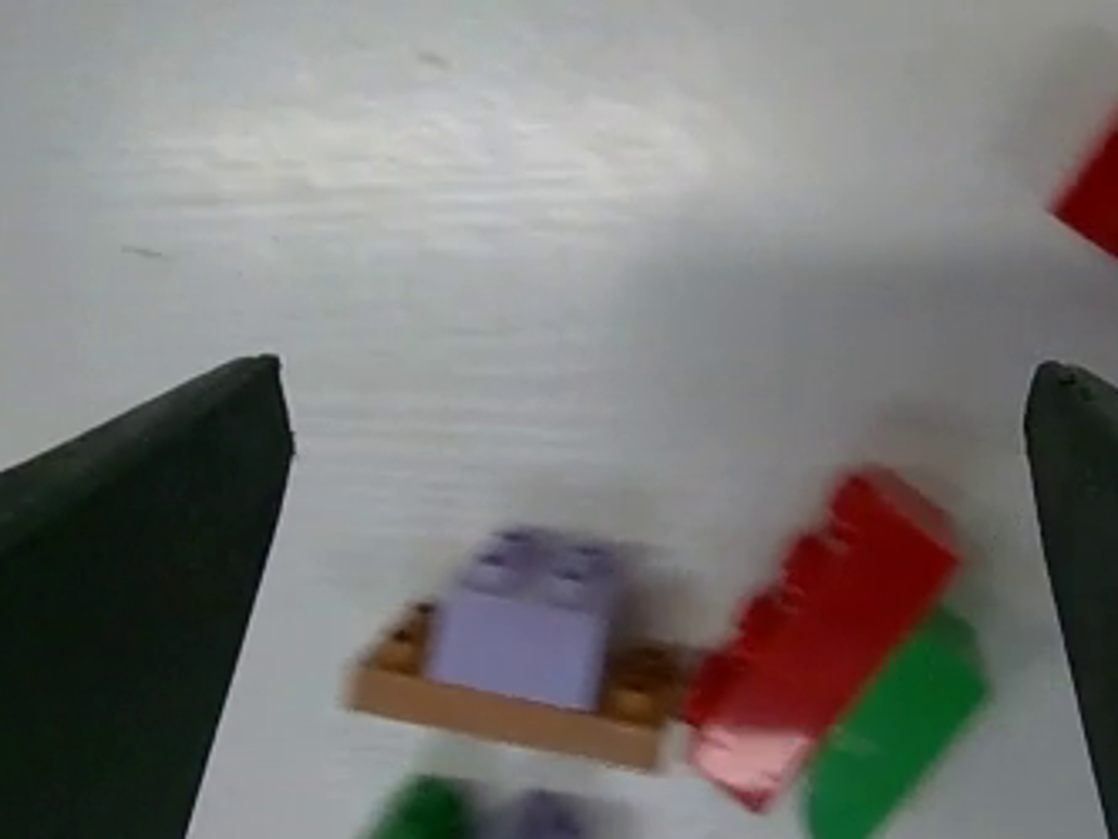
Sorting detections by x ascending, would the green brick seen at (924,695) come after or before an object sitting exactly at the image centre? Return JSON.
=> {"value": "after"}
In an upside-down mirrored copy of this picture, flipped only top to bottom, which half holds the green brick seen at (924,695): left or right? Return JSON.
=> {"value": "right"}
